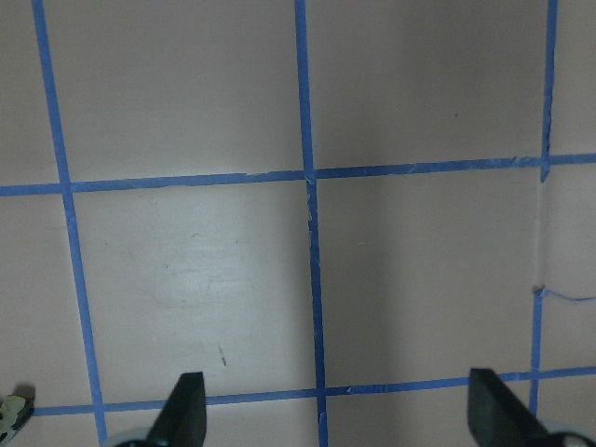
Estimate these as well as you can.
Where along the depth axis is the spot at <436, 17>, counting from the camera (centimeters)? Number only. 40.2
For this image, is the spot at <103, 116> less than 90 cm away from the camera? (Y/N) Y.
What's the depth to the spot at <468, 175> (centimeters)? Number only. 44.4
